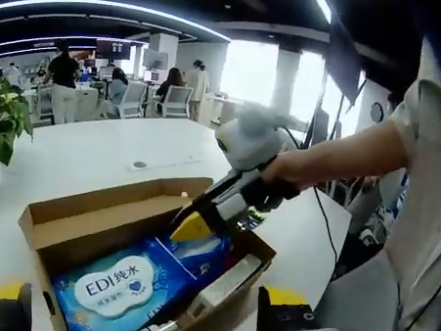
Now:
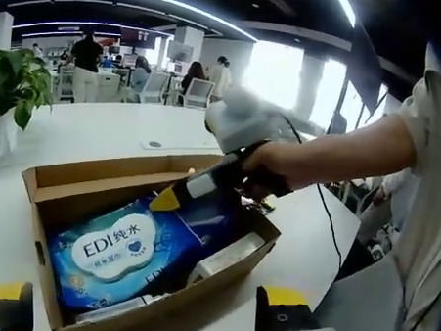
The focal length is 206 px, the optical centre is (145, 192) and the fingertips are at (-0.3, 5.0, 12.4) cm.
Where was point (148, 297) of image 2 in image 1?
[154, 327]
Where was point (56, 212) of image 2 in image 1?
[57, 257]
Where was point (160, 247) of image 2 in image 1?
[158, 285]
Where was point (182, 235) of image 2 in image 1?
[177, 274]
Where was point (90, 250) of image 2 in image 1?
[92, 289]
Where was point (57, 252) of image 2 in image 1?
[60, 290]
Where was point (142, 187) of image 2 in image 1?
[138, 225]
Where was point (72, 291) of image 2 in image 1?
[77, 327]
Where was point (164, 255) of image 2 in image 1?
[163, 293]
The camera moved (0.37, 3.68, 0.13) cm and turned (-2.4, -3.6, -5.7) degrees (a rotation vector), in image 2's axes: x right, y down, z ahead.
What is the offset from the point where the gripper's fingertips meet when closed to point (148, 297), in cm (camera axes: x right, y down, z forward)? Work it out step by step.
Match in image 1: (154, 327)
Lens distortion: too large to triangulate
Depth by eye ≈ 21.5 cm
Right of the camera ≈ 0.2 cm
Down from the camera ≈ 12.0 cm
Offset = (right, down, depth) - fingertips = (0.2, 12.0, 21.5) - (-0.3, 5.0, 12.4) = (0.5, 7.0, 9.1) cm
Between the fingers? no
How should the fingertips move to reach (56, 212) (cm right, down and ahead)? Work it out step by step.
Match in image 1: (57, 257)
Lens distortion: too large to triangulate
Depth by eye ≈ 24.2 cm
Right of the camera ≈ -11.3 cm
Down from the camera ≈ 2.6 cm
Offset = (right, down, depth) - fingertips = (-11.3, 2.6, 24.2) - (-0.3, 5.0, 12.4) = (-11.0, -2.4, 11.8) cm
Between the fingers? no
